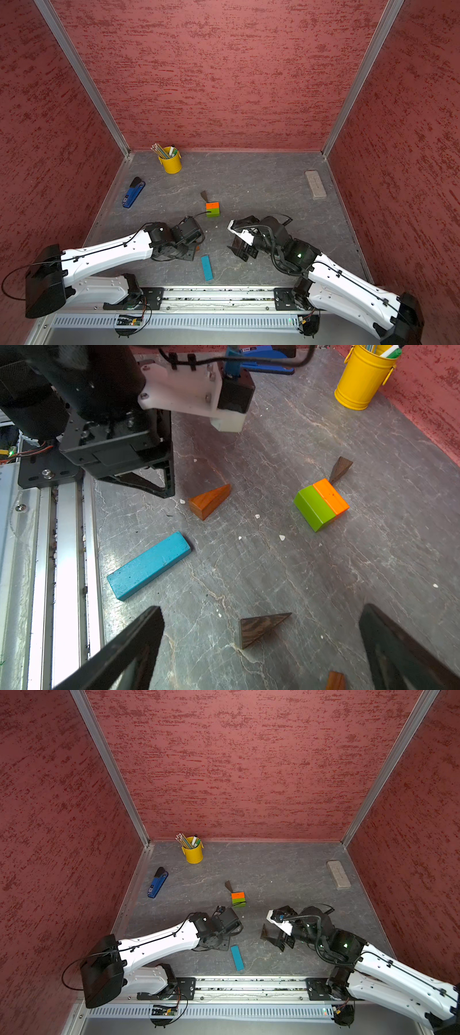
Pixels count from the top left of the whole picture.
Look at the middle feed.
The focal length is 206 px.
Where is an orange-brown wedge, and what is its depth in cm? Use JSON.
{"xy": [210, 501], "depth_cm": 28.8}
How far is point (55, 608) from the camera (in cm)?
22.3
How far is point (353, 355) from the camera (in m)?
0.461
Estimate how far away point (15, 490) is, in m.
0.278
